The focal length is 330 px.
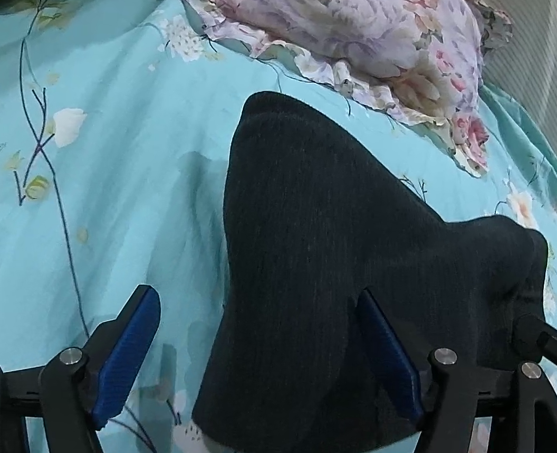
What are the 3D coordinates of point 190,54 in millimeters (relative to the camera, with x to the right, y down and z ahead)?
(-73, -143, 238)

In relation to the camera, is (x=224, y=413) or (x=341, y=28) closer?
(x=224, y=413)

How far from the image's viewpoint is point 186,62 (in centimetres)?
23.2

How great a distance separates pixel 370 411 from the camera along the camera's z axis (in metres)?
0.096

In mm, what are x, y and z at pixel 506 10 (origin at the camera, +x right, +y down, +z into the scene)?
(379, -333, 340)

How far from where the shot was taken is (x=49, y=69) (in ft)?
0.528

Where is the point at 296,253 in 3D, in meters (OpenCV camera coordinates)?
(0.006, 0.009, 0.110)

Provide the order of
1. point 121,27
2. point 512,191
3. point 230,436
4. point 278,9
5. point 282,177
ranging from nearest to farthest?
point 230,436 < point 282,177 < point 121,27 < point 278,9 < point 512,191

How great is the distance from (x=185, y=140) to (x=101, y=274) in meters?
0.102

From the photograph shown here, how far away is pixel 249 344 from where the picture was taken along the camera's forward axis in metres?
0.099

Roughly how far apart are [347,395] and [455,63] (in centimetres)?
41.9

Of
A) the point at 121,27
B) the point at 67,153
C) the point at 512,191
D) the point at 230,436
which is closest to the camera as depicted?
the point at 230,436

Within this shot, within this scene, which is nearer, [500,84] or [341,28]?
[341,28]

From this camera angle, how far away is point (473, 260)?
154 mm

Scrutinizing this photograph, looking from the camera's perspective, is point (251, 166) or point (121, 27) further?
point (121, 27)

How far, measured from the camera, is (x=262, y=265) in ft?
0.355

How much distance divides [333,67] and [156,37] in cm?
19.1

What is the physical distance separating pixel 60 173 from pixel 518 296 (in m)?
0.291

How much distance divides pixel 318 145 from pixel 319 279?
0.204 feet

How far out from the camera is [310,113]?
149 mm

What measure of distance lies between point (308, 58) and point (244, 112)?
196 millimetres

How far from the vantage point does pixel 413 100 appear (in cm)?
35.5

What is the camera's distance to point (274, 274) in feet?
0.347
